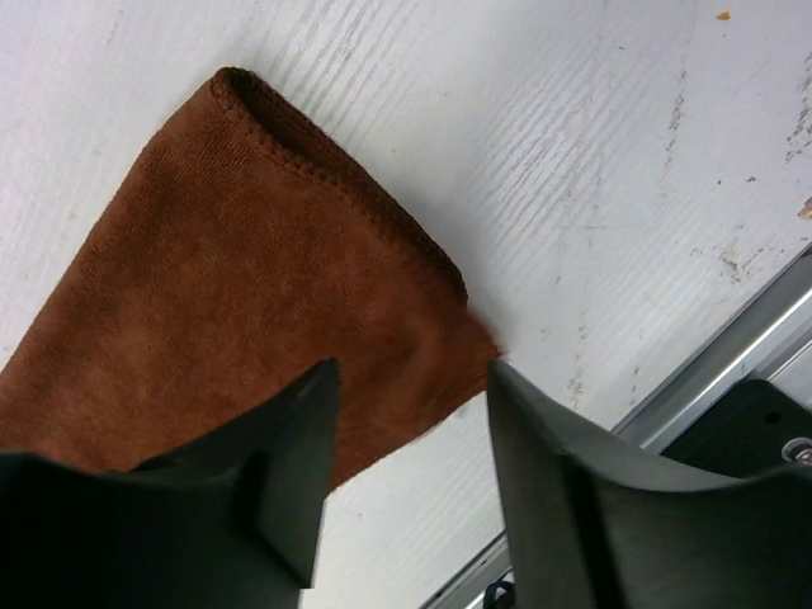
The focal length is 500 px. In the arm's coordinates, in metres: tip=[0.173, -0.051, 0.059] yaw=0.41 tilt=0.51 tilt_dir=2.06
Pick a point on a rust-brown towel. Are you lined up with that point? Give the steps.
Rust-brown towel: pixel (246, 256)
Going straight down, the gripper lands at: (418, 318)
Error right in the image ~ -0.064 m
Error up in the image ~ 0.023 m
Image right, in the arm's axes = (cos(yaw), sin(yaw)) = (cos(0.41), sin(0.41)) = (0.917, 0.399)
Image up, in the arm's axes = (-sin(yaw), cos(yaw)) = (-0.399, 0.917)
Move = error right * image right + error up * image up = -0.064 * (0.917, 0.399) + 0.023 * (-0.399, 0.917) = (-0.068, -0.004) m
Goal = tip + move = (0.173, -0.051) + (-0.068, -0.004) = (0.105, -0.055) m
Length of the move = sqrt((-0.068)**2 + (-0.004)**2) = 0.068 m
Lined up (within 0.02 m)? 0.068 >= 0.02, so no
